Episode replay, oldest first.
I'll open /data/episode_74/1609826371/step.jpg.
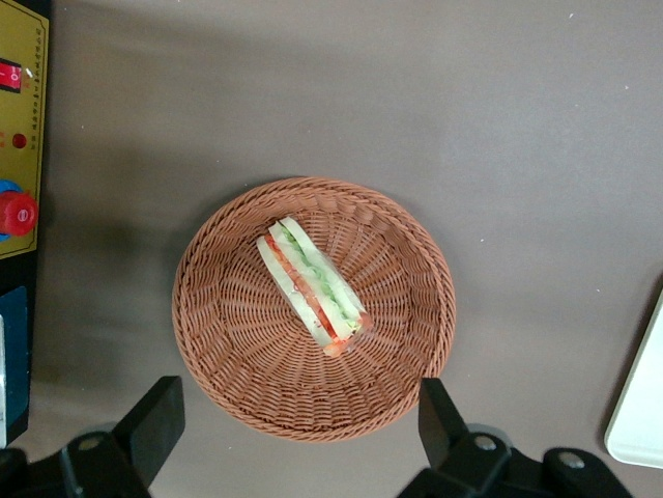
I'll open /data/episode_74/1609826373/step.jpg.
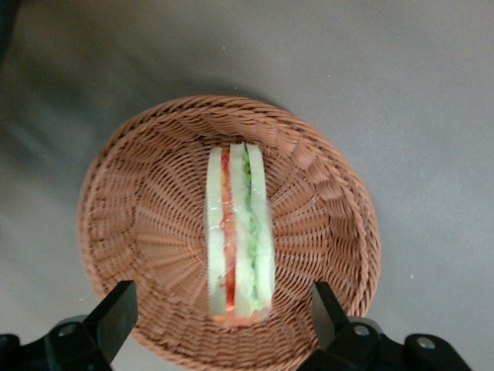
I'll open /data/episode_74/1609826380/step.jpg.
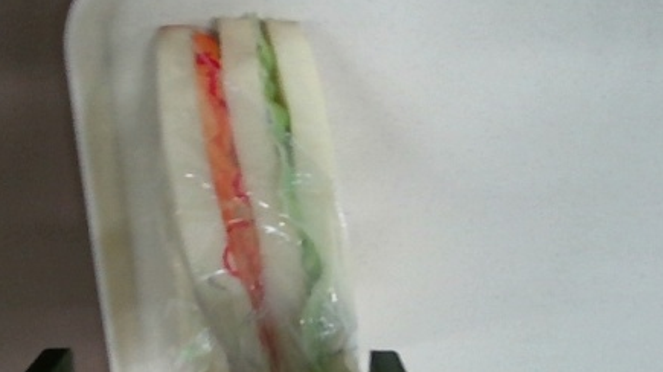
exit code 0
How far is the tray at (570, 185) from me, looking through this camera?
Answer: Approximately 23.9 cm.
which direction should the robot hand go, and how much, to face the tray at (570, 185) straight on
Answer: 13.5 cm to the right and 3.5 cm up, then it's aligned.
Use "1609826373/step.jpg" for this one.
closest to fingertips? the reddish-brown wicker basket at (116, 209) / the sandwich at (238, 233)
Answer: The sandwich.
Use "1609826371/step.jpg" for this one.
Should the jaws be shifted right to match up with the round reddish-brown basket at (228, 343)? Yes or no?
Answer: no
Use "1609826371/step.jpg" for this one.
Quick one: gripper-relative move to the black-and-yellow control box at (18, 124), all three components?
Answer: 27.9 cm to the left, 13.6 cm up and 23.5 cm forward, relative to the hand.
